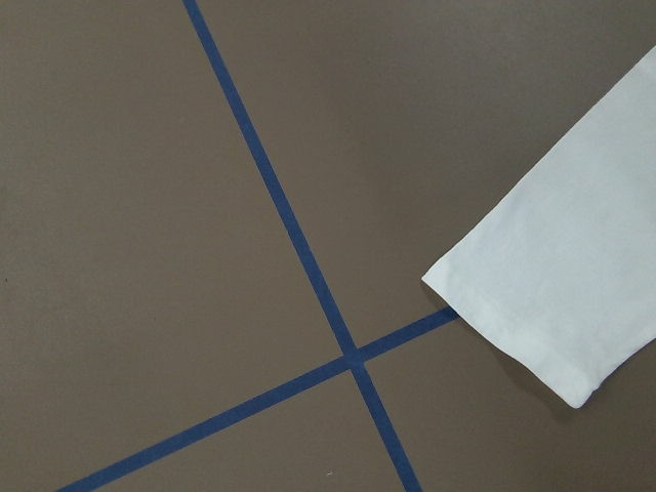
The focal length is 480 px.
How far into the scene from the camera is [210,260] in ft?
1.129

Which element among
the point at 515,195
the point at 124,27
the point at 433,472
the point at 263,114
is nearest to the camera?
the point at 433,472

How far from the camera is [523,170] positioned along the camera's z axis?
1.136ft

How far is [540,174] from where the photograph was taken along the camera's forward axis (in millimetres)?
344

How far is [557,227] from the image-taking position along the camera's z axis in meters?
0.335

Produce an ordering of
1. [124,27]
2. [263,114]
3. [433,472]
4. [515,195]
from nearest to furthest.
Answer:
[433,472], [515,195], [263,114], [124,27]

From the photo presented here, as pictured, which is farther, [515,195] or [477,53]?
[477,53]

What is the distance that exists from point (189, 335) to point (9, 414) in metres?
0.135

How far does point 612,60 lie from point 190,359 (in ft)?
1.255

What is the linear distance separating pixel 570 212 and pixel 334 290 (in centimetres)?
17.6

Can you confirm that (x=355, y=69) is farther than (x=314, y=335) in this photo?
Yes

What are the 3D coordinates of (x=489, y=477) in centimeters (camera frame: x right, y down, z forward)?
(10.2, 14.5, 30.3)

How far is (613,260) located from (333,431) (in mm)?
223

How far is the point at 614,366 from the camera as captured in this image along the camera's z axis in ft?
1.022

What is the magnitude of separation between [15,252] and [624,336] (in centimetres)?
43.4

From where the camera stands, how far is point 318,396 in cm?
31.9

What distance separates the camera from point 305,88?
37.0cm

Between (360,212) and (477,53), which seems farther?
(477,53)

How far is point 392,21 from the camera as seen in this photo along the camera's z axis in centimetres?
37.9

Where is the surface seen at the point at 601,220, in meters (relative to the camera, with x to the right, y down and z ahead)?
(0.192, -0.020, 0.335)

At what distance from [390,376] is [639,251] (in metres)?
0.193

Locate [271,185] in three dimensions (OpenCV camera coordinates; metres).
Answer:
(-0.043, -0.047, 0.354)

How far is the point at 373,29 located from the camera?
0.378 m
